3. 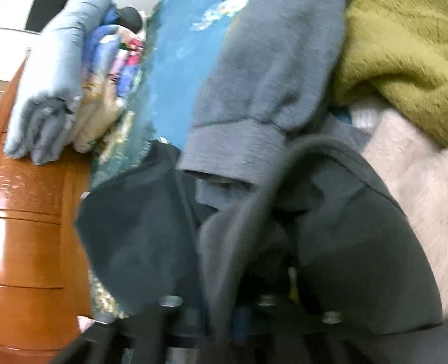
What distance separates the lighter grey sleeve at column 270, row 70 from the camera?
0.134 m or so.
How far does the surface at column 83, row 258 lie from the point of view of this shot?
The surface at column 83, row 258 sits about 0.700 m away.
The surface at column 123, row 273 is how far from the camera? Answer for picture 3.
The surface at column 123, row 273 sits about 0.296 m away.
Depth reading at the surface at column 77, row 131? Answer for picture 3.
0.664 m or so.
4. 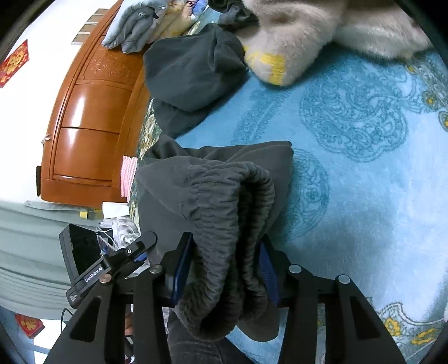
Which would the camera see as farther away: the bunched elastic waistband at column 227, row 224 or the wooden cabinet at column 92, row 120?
That's the wooden cabinet.
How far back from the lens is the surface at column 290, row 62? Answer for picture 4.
Roughly 0.135 m.
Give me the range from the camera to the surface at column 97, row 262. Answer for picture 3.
Maybe 0.311 m.
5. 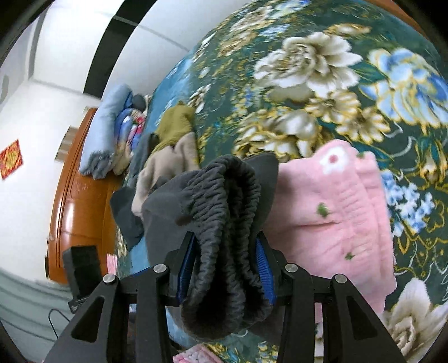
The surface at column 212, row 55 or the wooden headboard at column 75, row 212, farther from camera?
Probably the wooden headboard at column 75, row 212.
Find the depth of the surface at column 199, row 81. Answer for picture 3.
Looks like 0.396 m.
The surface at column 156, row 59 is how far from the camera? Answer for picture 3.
It's about 0.587 m away.
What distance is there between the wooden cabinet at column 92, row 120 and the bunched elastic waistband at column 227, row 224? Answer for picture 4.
That's roughly 0.995 m.
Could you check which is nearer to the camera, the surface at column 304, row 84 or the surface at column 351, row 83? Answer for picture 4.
The surface at column 351, row 83 sits closer.
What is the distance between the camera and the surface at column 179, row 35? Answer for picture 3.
It's about 0.525 m away.
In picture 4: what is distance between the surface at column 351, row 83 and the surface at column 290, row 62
Roughly 0.068 m.
